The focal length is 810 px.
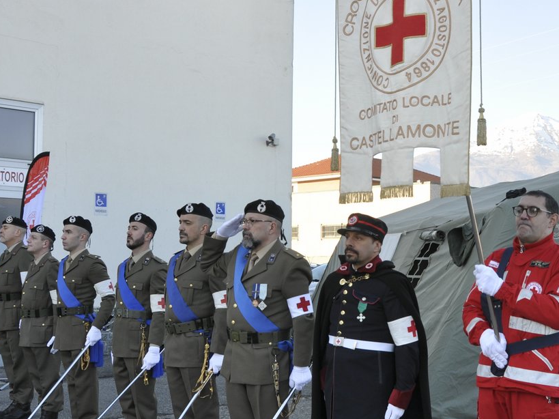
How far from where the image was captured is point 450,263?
7.79m

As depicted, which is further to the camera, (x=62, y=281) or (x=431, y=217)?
(x=431, y=217)

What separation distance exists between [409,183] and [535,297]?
149cm

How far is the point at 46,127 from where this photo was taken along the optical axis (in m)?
11.1

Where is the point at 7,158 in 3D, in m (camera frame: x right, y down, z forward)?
(-3.45, -0.64, 10.87)

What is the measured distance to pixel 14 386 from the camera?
7.67 m

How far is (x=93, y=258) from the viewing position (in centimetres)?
714

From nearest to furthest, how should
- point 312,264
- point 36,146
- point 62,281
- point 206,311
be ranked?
point 206,311 → point 62,281 → point 36,146 → point 312,264

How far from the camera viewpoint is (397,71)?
4.80 metres

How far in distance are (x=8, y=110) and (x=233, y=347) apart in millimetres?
7116

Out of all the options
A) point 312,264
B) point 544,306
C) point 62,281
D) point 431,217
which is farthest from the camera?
point 312,264

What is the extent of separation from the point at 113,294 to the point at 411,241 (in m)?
3.38

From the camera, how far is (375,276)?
419 centimetres

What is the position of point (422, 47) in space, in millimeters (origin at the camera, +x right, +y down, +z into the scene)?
(825, -930, 4654)

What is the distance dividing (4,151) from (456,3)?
7.77m

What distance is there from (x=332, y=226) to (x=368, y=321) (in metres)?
36.5

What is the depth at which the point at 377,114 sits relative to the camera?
16.3 feet

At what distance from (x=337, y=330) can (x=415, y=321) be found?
0.42 metres

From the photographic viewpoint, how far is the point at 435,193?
122 ft

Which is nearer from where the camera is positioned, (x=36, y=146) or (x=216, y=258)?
(x=216, y=258)

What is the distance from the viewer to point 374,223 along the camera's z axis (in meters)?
4.24

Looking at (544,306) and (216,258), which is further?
(216,258)

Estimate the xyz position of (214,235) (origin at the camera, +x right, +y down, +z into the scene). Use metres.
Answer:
(-0.43, 0.18, 5.57)
